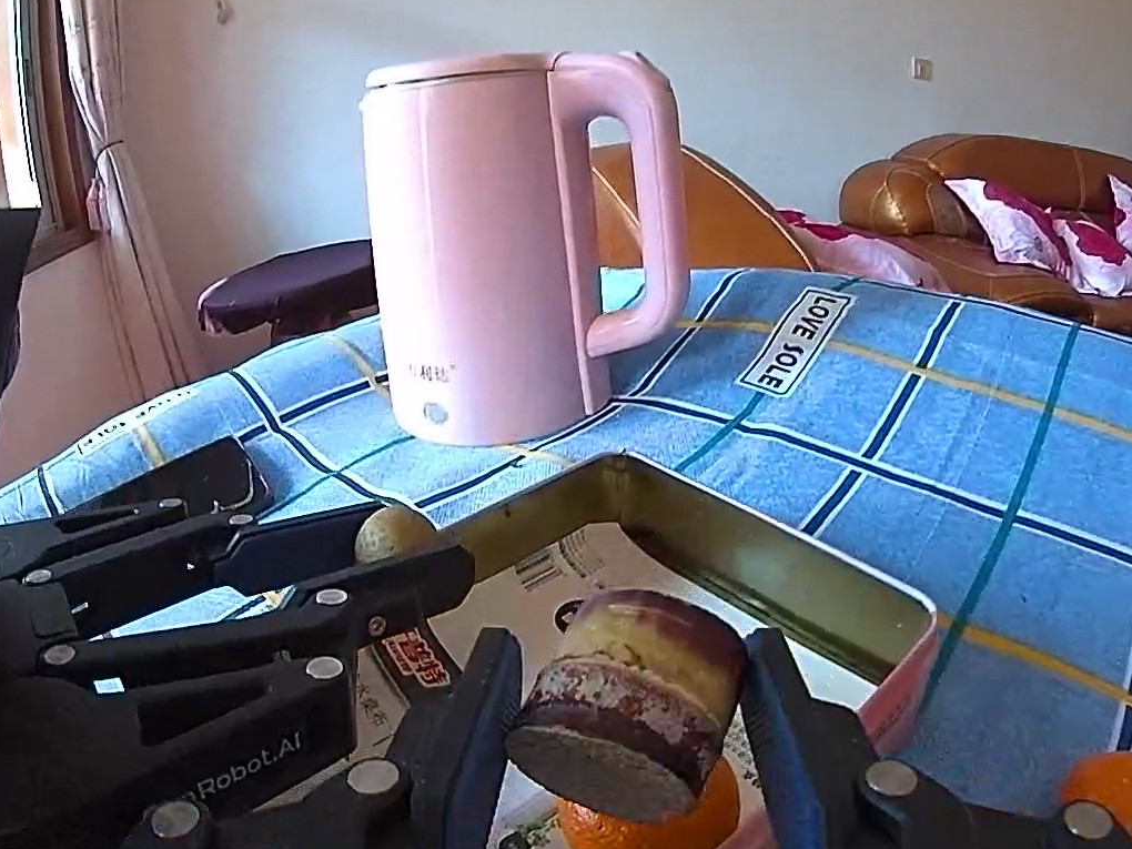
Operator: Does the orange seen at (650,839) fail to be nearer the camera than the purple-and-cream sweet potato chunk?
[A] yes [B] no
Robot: A
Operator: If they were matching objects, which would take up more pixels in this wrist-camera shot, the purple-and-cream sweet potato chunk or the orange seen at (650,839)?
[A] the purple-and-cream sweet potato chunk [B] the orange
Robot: A
